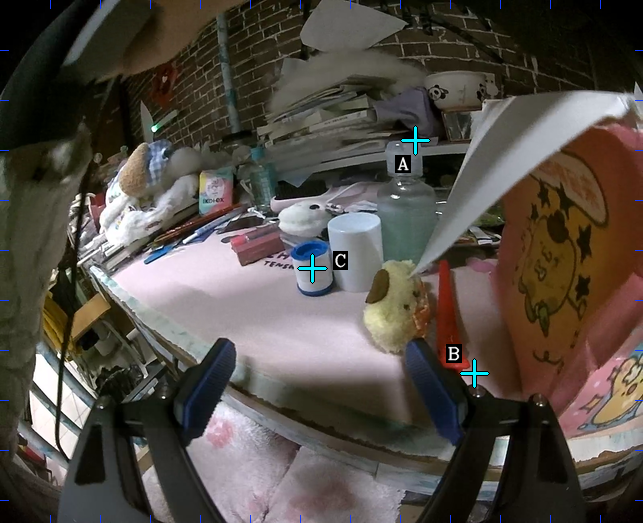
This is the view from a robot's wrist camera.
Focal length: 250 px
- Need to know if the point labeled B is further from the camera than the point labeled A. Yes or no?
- no
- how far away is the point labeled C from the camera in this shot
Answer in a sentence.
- Relative to the camera, the point labeled C sits at a depth of 7.0 inches.
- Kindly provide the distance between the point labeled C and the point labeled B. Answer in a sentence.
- As the crow flies, the point labeled C to the point labeled B is 5.1 inches.
